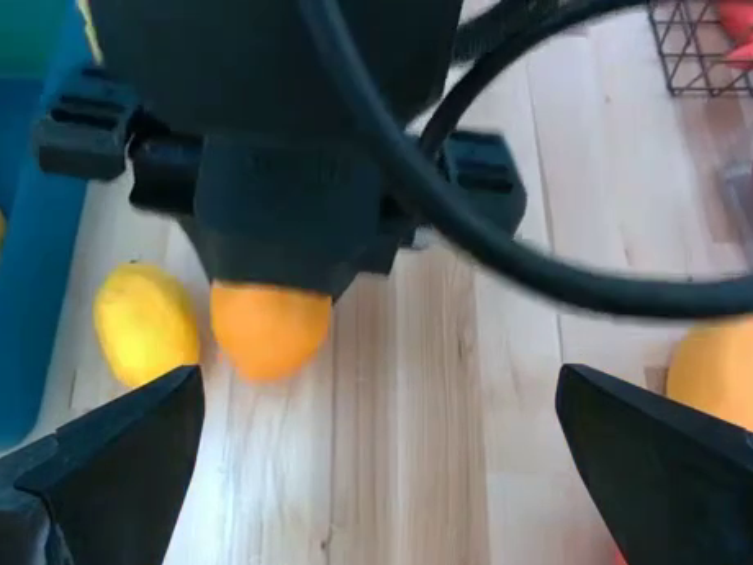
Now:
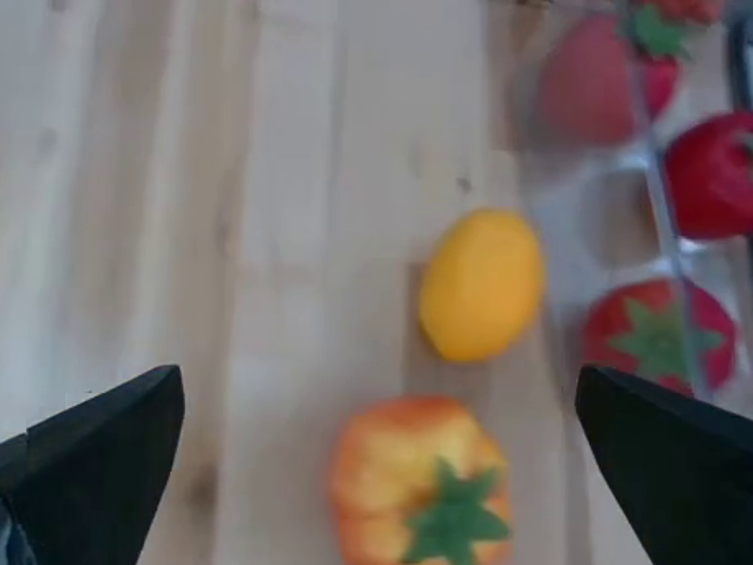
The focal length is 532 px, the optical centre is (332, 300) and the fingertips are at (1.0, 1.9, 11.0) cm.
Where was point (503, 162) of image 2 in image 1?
[727, 255]
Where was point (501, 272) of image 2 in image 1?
out of view
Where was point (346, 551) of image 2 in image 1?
out of view
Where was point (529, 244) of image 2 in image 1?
out of view
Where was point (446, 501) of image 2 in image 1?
out of view
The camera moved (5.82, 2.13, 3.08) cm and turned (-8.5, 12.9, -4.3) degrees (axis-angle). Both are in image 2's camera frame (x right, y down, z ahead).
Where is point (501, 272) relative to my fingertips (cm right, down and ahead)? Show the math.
Same point in image 1: out of view, so can't triangulate
Depth ~ 23.8 cm
Right of the camera = (x - centre x) * depth / focal length = (501 - 332) * 23.8 / 532 = 7.6 cm
Down from the camera = (y - centre y) * depth / focal length = (272 - 300) * 23.8 / 532 = -1.3 cm
Offset = (right, down, depth) - fingertips = (7.6, -1.3, 23.8) - (1.0, 1.9, 11.0) = (6.6, -3.2, 12.8) cm
Between the fingers? no
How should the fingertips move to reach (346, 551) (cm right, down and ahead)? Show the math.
Same point in image 1: out of view, so can't triangulate
Depth ~ 20.6 cm
Right of the camera = (x - centre x) * depth / focal length = (346 - 332) * 20.6 / 532 = 0.5 cm
Down from the camera = (y - centre y) * depth / focal length = (551 - 300) * 20.6 / 532 = 9.7 cm
Offset = (right, down, depth) - fingertips = (0.5, 9.7, 20.6) - (1.0, 1.9, 11.0) = (-0.5, 7.8, 9.6) cm
Between the fingers? no
